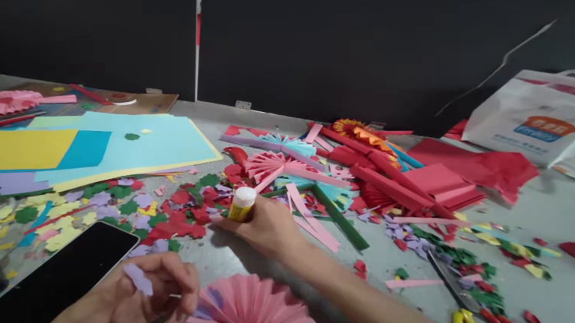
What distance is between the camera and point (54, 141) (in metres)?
0.404

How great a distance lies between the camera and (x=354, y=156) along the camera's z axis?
0.605 meters

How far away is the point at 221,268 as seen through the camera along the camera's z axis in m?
0.329

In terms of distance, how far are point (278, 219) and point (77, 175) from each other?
357 millimetres

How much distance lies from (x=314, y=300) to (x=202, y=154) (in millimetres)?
364

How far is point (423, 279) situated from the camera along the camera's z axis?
0.417 meters

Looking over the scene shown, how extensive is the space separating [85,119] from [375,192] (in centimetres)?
67.4

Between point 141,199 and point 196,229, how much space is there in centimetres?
11.6

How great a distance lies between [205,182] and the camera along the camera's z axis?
42.7cm

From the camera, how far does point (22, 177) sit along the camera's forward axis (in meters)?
0.331

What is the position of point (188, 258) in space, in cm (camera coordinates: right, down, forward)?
(-13.8, 17.4, 32.8)

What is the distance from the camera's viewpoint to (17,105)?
45.5 cm

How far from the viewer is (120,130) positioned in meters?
0.472

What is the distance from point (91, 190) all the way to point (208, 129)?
304 millimetres

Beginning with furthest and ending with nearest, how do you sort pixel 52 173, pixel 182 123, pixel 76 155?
1. pixel 182 123
2. pixel 76 155
3. pixel 52 173

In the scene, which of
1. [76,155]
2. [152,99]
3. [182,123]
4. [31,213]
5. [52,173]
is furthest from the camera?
[152,99]

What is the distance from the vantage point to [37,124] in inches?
16.94

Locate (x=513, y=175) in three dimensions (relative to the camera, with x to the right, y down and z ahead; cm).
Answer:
(53.2, 3.5, 70.7)

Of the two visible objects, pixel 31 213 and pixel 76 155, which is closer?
pixel 31 213

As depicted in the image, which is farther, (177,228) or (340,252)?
(340,252)

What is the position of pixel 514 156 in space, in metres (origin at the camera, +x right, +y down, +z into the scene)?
(0.546, -0.025, 0.712)

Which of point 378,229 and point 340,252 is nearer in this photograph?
point 340,252

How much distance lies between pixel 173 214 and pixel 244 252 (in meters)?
0.131
